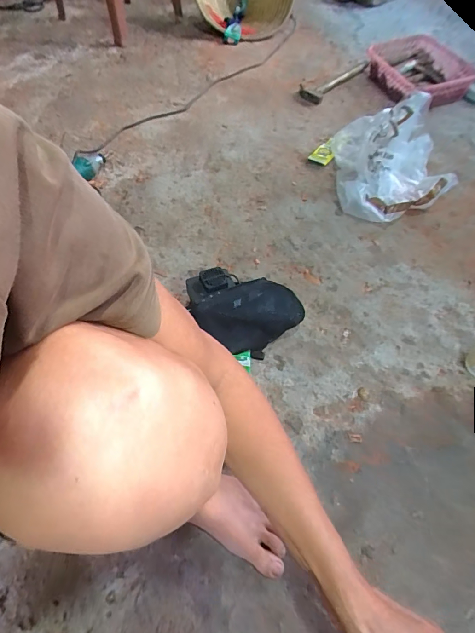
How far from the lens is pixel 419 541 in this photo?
454mm

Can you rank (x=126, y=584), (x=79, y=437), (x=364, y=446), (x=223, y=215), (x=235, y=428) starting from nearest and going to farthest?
(x=79, y=437) < (x=235, y=428) < (x=126, y=584) < (x=364, y=446) < (x=223, y=215)

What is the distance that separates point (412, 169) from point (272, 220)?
365 millimetres

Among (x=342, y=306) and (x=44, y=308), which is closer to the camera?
(x=44, y=308)

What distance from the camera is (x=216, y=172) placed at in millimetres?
916

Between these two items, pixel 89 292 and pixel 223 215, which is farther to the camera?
pixel 223 215

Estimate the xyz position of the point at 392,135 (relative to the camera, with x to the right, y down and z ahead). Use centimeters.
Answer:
(35.0, -40.9, 80.8)

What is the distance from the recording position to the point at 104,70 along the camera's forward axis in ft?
3.69

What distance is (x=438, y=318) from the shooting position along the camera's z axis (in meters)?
0.66

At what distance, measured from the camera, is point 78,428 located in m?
0.12

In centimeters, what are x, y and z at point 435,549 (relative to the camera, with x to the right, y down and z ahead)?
(24.7, 29.0, 44.6)

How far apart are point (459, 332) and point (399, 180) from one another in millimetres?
391

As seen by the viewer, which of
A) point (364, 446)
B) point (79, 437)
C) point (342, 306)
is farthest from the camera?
point (342, 306)

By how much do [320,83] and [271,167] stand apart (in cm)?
46.2

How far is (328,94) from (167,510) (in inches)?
50.16

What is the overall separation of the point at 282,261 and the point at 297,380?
26.8 cm

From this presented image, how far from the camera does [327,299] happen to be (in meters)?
0.70

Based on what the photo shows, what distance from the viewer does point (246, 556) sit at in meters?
0.45

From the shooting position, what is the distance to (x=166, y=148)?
0.98m

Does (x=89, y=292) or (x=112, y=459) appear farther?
(x=89, y=292)

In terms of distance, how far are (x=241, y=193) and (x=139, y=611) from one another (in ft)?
2.62

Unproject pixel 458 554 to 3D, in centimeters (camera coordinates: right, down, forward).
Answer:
(27.1, 29.2, 43.8)

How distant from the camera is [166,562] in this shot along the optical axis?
0.46 metres
